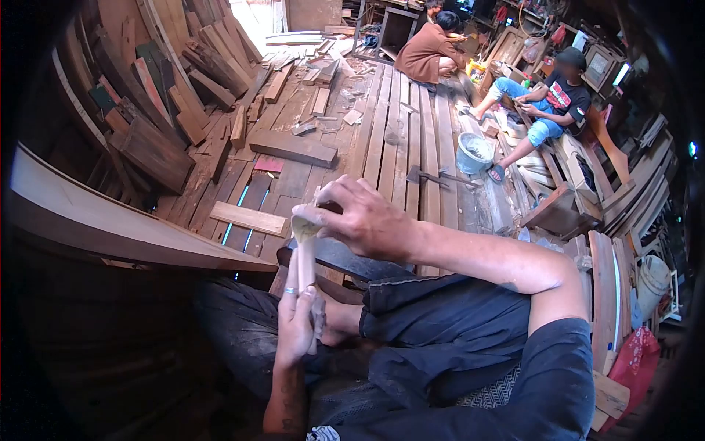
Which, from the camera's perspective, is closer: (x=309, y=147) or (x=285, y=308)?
(x=285, y=308)

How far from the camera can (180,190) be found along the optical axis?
1.08 m

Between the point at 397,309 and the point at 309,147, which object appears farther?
the point at 309,147

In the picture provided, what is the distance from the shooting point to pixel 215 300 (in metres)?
0.42

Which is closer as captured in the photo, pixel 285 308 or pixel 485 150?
pixel 285 308

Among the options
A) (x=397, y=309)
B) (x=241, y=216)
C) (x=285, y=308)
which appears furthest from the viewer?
(x=241, y=216)

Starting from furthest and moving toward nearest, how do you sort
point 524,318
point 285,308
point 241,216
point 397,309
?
point 241,216, point 397,309, point 285,308, point 524,318

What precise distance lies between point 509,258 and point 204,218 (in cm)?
133.8

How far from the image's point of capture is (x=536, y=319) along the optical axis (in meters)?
0.19

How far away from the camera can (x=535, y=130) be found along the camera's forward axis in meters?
1.02

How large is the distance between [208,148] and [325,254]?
136.5 cm

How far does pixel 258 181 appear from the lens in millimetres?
1238

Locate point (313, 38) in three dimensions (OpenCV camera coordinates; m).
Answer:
(-0.542, -2.200, 2.063)

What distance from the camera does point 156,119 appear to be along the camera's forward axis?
35.33 inches

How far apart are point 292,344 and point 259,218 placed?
0.89 metres

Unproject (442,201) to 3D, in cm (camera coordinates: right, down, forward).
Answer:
(47.5, -9.9, 120.2)

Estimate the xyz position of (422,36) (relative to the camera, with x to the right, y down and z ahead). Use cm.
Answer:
(53.9, -151.9, 137.2)

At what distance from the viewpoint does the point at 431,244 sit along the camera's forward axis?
27.3 centimetres

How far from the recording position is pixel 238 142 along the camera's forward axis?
1.25m

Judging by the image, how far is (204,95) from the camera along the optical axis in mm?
1285

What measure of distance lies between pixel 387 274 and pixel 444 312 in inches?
5.58

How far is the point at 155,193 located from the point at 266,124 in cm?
92.2

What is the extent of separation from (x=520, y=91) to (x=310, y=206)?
1895 millimetres
